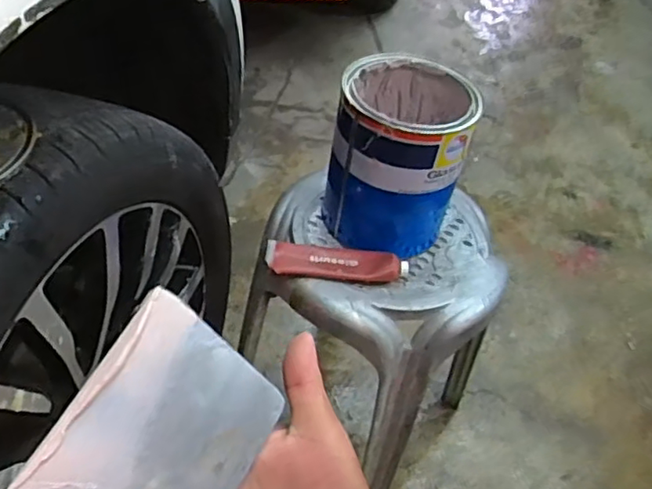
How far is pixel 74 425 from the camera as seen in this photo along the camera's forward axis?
31.2cm

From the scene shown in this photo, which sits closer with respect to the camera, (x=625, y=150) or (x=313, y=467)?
(x=313, y=467)

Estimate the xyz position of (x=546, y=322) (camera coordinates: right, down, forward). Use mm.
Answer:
(478, 169, 1346)

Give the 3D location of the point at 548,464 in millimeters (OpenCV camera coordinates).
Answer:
(398, 395, 1113)

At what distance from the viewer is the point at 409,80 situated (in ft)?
2.577

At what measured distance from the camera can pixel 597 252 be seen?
152.6 cm

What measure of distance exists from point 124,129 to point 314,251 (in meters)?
0.285

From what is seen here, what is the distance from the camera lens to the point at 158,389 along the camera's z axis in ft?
1.090

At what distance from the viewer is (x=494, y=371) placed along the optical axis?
130.8cm

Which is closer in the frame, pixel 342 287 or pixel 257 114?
pixel 342 287

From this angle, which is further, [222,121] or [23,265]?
[222,121]

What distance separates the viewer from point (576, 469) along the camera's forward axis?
1.114 meters

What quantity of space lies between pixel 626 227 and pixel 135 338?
156.8 cm

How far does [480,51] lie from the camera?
229.9cm

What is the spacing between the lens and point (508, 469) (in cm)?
110.0

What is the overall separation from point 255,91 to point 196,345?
69.04 inches

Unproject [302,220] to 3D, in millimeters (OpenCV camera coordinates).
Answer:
(-32, -33, 832)

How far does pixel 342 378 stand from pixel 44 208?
80.2 cm

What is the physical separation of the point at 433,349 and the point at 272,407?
475mm

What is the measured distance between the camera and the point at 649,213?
1700 mm

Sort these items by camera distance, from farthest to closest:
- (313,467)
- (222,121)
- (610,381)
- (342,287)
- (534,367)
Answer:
(534,367), (610,381), (222,121), (342,287), (313,467)

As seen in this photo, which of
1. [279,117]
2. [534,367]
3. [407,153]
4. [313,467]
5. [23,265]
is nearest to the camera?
[313,467]

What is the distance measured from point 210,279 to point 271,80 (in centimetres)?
125.8
